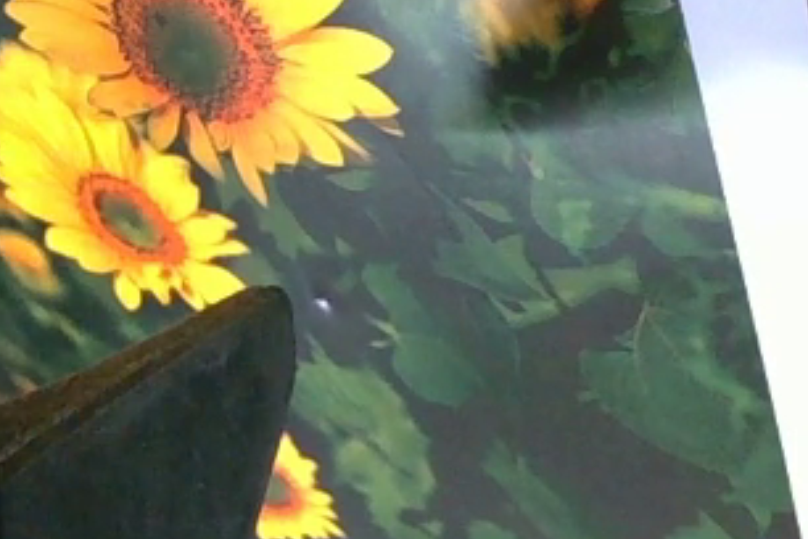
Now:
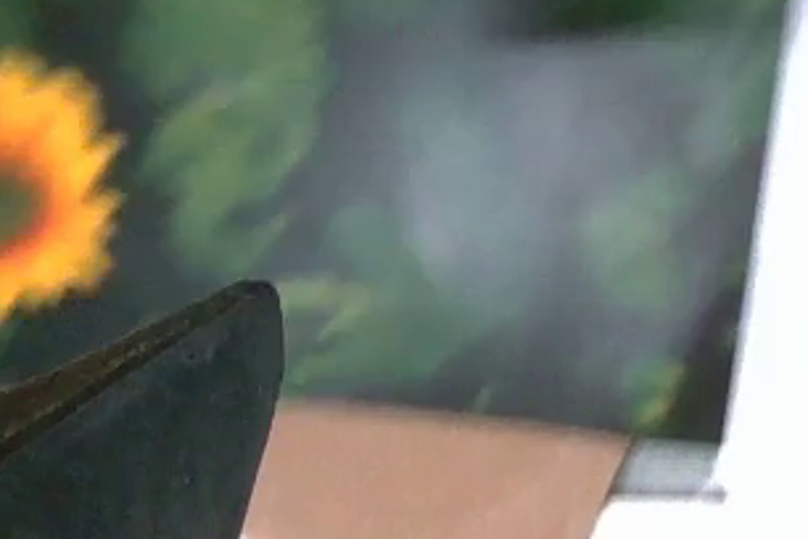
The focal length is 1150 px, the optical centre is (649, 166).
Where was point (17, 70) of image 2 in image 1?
hidden
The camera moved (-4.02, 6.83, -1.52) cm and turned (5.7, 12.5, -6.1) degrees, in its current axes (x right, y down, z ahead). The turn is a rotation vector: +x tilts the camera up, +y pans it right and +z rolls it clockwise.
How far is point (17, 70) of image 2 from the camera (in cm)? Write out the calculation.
Same point in image 1: hidden, so can't triangulate
Depth: about 19.5 cm
